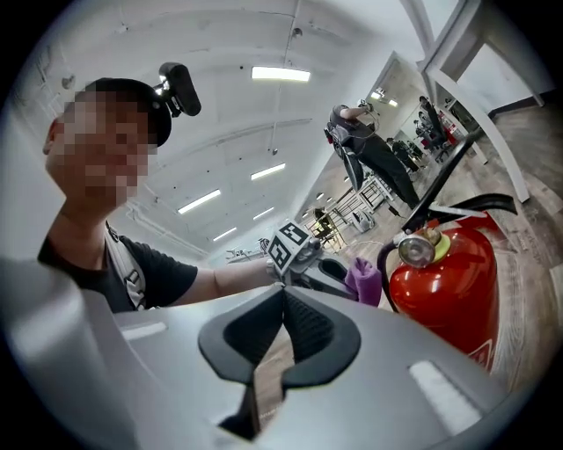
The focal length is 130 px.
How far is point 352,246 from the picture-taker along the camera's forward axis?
6.495ft

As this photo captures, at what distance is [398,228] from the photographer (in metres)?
1.223

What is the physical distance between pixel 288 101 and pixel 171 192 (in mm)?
3983

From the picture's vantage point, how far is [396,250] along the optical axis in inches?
34.51

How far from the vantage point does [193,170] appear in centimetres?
303.6

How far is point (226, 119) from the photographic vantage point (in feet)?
7.610

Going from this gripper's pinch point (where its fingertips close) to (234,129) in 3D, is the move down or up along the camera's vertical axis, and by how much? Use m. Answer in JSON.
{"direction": "up", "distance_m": 2.227}

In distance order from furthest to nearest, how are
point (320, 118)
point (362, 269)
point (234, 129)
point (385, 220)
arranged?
point (320, 118) → point (234, 129) → point (385, 220) → point (362, 269)

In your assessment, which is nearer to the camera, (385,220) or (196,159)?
(385,220)

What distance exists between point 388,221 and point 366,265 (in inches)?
83.42

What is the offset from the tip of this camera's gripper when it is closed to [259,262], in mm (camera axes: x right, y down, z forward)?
(-56, 48, 211)

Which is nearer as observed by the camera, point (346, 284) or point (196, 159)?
point (346, 284)

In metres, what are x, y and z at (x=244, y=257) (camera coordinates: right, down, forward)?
(-0.440, 0.396, 1.381)

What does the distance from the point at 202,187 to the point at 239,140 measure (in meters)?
1.887

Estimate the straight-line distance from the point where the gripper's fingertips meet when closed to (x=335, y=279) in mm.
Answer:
147

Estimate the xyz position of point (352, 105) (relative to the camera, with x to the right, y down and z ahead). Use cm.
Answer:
(163.0, -282.0, 238.9)

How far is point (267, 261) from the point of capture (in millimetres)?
298

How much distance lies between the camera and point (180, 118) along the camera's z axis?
5.611 ft

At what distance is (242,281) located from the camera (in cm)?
31.3

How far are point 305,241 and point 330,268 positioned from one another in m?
0.077

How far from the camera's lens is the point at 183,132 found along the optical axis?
198.1 cm

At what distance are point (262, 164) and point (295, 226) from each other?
4823 mm

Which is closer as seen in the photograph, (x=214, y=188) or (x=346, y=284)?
(x=346, y=284)

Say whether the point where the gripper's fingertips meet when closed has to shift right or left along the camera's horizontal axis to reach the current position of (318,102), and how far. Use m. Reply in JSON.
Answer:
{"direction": "right", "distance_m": 0.991}

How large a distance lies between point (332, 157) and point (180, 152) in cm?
425.3

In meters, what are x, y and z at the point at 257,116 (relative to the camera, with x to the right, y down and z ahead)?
(-0.660, -2.530, 2.678)

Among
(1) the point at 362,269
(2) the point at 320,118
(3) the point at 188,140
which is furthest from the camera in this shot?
(2) the point at 320,118
